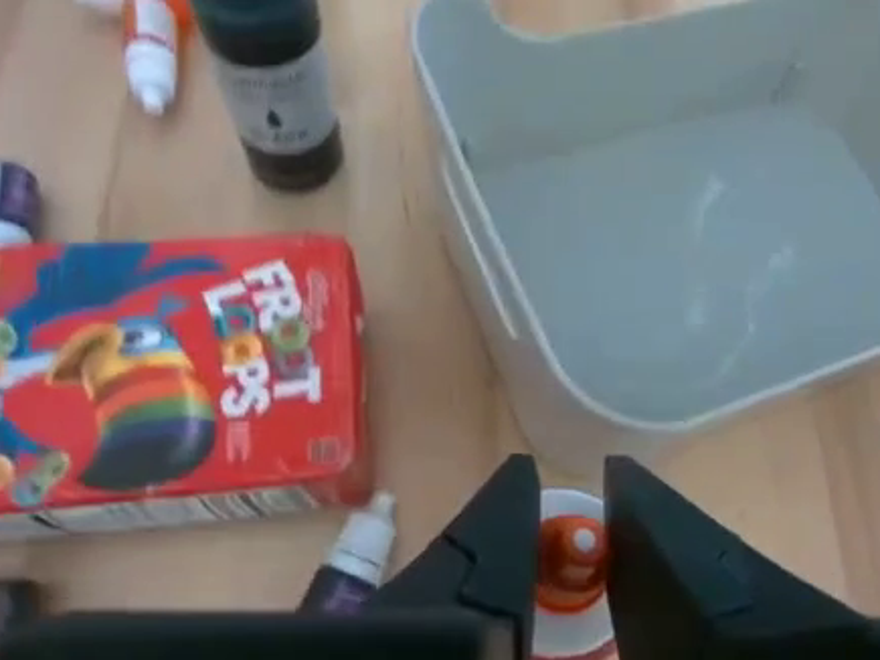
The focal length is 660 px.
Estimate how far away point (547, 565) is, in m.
0.094
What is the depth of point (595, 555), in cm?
9.4
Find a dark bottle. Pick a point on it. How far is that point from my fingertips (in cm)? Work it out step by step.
Where the fingertips would meet: at (580, 480), depth ≈ 10.9 cm
Dark bottle: at (282, 134), depth ≈ 21.6 cm
Forward = object depth - fingertip depth = 21.6 - 10.9 = 10.7 cm
Right of the fingertips ≈ -8.8 cm
Down from the fingertips ≈ -9.6 cm
Total distance = √(forward² + right² + down²) = √(10.7² + (-8.8)² + (-9.6)²) = 16.9 cm
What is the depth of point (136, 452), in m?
0.163
